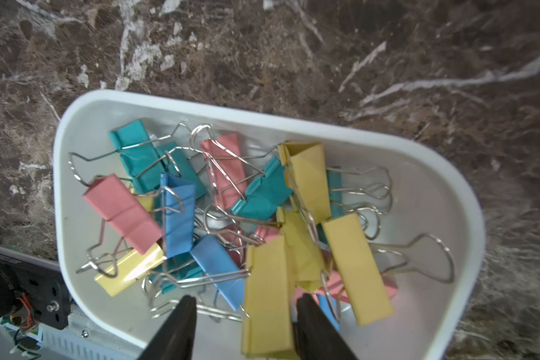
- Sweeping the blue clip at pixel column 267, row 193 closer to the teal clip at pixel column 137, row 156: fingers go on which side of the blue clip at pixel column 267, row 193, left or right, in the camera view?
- Right
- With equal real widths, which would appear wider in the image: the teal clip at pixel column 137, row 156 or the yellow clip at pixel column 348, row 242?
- The yellow clip
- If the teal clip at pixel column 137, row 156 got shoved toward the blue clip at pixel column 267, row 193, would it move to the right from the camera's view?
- Yes
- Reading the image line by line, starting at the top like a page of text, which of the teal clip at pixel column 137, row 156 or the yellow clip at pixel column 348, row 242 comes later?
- The yellow clip
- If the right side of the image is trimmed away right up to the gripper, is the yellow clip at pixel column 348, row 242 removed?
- Yes
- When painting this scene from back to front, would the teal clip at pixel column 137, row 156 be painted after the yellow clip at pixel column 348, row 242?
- No
